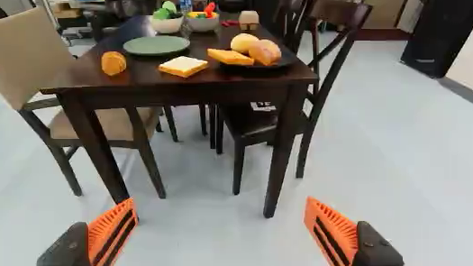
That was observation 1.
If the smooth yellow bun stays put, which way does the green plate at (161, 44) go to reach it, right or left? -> right
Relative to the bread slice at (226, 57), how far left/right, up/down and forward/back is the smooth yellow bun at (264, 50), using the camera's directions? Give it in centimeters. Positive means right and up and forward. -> (12.0, 2.9, 1.7)
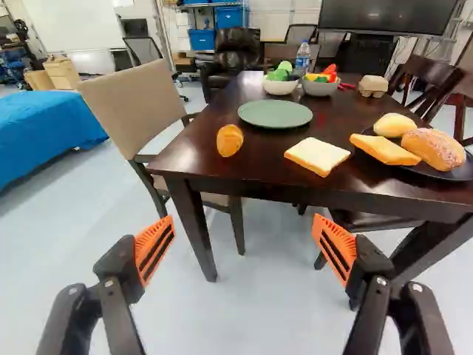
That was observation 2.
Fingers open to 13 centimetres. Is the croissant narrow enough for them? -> Yes
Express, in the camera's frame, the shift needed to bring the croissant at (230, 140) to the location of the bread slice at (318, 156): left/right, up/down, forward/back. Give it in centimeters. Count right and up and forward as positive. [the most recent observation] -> (19.7, -4.3, -2.7)
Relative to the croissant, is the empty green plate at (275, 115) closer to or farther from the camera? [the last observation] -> farther
